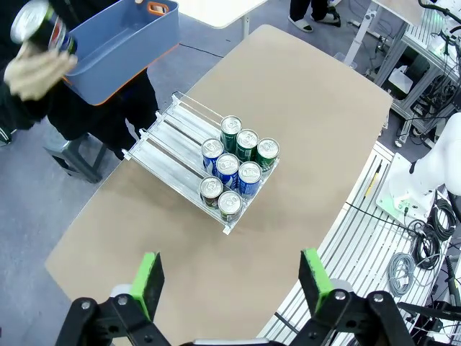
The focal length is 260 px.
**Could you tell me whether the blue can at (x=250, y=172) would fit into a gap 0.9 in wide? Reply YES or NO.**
NO

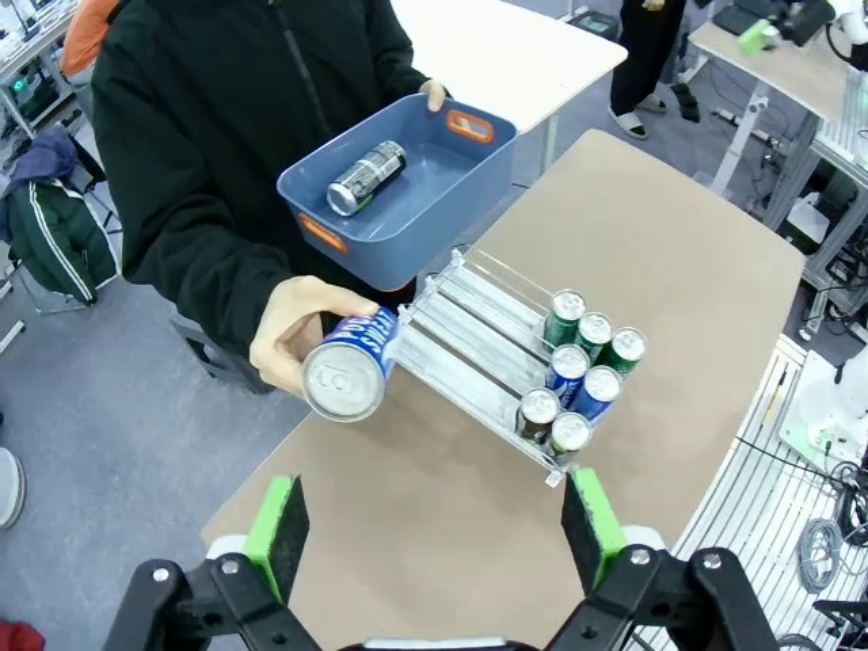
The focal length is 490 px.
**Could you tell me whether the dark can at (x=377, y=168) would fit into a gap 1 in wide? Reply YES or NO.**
NO

